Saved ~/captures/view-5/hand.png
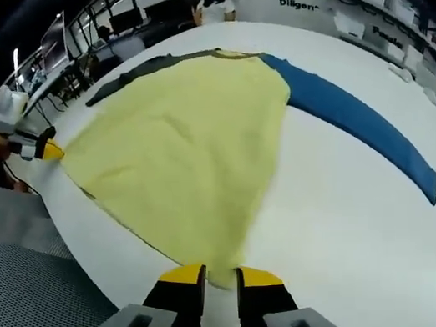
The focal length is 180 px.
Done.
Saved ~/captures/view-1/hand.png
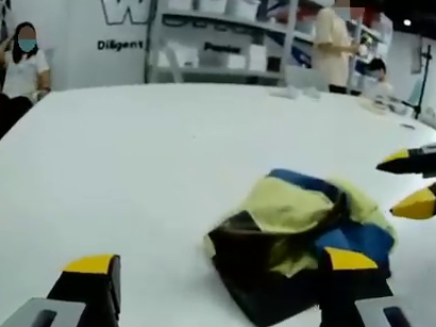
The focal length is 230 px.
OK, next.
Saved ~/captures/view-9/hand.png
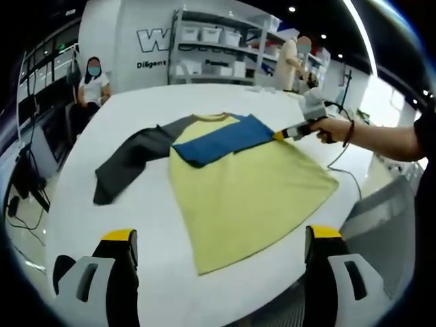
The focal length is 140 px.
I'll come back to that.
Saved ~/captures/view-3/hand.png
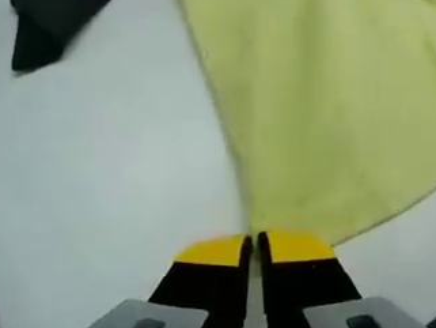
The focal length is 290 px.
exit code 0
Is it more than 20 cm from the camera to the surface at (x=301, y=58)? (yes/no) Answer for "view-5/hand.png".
yes
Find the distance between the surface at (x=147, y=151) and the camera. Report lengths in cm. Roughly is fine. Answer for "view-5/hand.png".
It's roughly 20 cm from the lens.
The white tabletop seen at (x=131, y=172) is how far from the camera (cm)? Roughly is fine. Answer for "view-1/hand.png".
The white tabletop seen at (x=131, y=172) sits about 33 cm away.
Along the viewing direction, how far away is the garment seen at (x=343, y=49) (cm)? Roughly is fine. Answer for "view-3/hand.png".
16 cm, roughly.
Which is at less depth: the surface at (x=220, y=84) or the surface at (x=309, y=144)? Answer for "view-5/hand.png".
The surface at (x=309, y=144) is closer.
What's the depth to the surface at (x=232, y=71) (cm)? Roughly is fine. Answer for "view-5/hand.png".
Close to 30 cm.
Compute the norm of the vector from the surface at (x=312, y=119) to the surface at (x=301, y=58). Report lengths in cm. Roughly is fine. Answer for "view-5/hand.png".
26 cm or so.
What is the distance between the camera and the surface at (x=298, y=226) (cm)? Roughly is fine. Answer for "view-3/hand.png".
That's 13 cm.
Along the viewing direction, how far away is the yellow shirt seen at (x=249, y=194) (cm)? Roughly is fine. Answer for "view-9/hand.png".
It's 24 cm away.
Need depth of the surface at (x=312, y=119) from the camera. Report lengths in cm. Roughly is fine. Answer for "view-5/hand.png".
That's 20 cm.
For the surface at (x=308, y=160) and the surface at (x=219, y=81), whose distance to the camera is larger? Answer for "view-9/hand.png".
That's the surface at (x=219, y=81).
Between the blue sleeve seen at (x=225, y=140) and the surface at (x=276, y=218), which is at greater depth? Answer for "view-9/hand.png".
I'd go with the blue sleeve seen at (x=225, y=140).
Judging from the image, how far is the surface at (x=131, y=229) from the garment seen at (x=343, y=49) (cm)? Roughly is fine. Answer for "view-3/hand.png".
It's about 16 cm.
